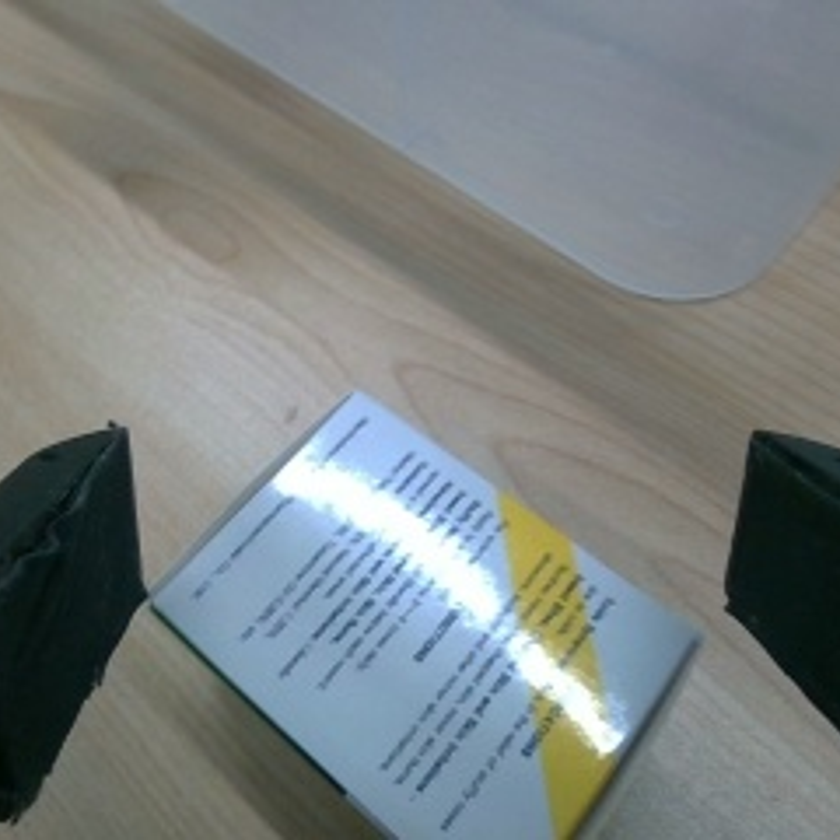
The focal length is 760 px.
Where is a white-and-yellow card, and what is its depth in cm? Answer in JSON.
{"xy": [421, 614], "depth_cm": 10.7}
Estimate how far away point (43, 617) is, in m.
0.072
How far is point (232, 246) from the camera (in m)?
0.192
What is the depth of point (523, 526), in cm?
11.3
